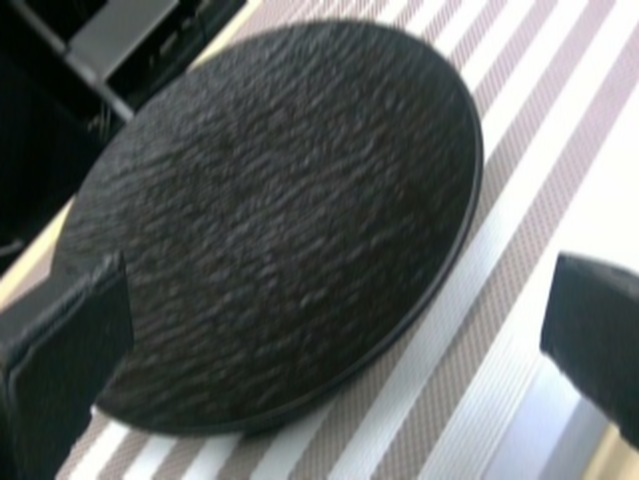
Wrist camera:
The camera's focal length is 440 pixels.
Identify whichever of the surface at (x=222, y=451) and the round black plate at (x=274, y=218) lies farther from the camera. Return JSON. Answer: {"estimate": "round black plate at (x=274, y=218)"}
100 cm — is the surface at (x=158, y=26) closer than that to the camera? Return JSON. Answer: {"estimate": false}
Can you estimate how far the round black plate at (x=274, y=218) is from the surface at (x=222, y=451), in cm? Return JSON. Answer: {"estimate_cm": 9.5}
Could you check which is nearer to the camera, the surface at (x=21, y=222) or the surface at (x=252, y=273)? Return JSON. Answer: {"estimate": "surface at (x=252, y=273)"}
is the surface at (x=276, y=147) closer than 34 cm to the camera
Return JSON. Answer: {"estimate": true}
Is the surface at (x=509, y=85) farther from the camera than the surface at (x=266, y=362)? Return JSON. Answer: {"estimate": true}
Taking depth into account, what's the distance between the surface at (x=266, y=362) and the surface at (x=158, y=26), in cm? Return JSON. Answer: {"estimate_cm": 186.1}
